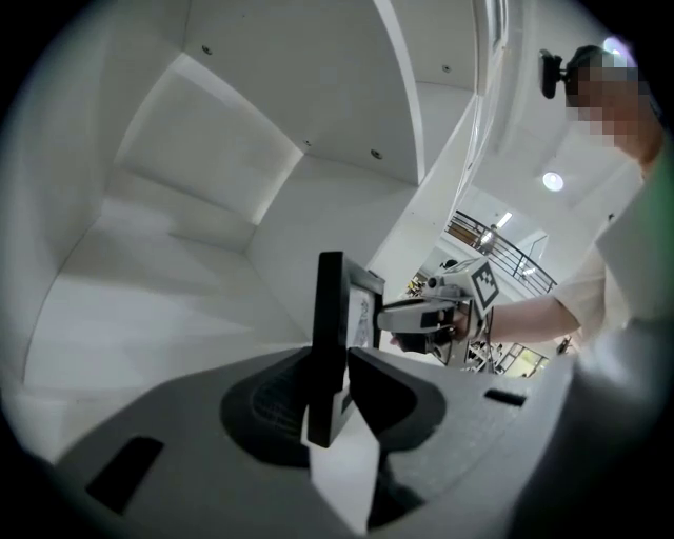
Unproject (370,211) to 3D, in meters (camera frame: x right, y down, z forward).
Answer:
(0.040, -0.069, 0.180)

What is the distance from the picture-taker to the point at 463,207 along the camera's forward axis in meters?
3.889

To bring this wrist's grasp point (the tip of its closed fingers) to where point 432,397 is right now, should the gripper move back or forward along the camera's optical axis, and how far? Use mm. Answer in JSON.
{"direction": "back", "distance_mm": 67}

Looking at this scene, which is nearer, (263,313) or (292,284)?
(263,313)

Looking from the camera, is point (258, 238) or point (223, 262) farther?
point (258, 238)

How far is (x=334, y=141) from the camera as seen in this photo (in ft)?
0.553

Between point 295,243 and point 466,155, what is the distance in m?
0.451

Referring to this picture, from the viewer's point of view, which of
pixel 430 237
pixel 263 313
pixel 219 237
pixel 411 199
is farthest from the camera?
pixel 430 237

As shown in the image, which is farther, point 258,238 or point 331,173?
point 258,238

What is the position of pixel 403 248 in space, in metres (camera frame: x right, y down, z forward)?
(0.364, -0.106, 0.812)

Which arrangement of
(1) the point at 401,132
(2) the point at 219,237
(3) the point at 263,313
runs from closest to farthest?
(1) the point at 401,132 → (3) the point at 263,313 → (2) the point at 219,237

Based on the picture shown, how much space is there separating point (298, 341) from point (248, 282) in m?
0.119

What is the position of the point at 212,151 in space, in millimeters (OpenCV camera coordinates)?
(-189, -180, 172)

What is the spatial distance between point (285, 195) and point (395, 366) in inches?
11.28

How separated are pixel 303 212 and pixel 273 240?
0.073 m

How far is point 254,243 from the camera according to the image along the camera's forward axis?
28.4 centimetres

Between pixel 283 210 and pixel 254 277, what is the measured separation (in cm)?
12.5

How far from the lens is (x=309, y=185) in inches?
9.27

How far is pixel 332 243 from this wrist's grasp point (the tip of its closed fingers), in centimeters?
12.4

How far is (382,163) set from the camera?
158 mm

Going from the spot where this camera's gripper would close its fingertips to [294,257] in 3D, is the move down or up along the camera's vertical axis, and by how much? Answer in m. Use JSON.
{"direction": "up", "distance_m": 0.070}

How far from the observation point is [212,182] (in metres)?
0.200

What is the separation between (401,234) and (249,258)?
774 mm

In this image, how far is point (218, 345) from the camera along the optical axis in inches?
4.55

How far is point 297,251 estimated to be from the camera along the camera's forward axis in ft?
0.740

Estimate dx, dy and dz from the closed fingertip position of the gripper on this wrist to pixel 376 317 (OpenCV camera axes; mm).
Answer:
(40, 4, 70)

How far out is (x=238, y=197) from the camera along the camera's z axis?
0.815 ft
